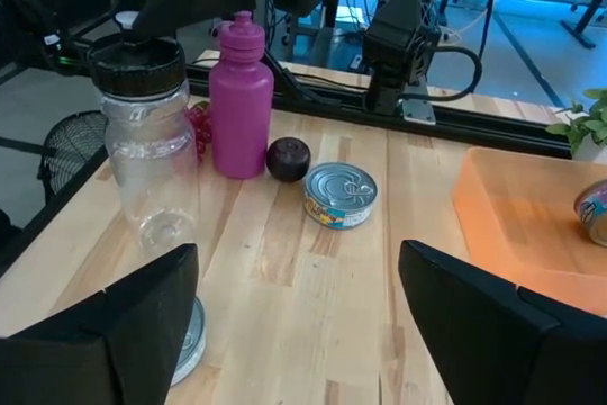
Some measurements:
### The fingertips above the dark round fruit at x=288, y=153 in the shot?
No

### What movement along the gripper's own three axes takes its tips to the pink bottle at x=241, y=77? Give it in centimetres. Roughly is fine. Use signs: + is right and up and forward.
[-4, 4, 31]

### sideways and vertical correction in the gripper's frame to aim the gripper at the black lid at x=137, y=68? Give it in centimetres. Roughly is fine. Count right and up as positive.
[-10, 5]

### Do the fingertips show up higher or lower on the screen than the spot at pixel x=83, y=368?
Higher

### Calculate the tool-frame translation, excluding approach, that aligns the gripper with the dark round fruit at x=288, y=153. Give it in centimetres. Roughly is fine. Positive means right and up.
[1, -5]

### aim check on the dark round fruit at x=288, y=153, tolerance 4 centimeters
No

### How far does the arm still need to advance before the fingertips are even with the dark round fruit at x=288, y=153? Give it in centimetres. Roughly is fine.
34

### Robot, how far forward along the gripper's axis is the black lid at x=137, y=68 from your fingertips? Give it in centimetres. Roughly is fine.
16

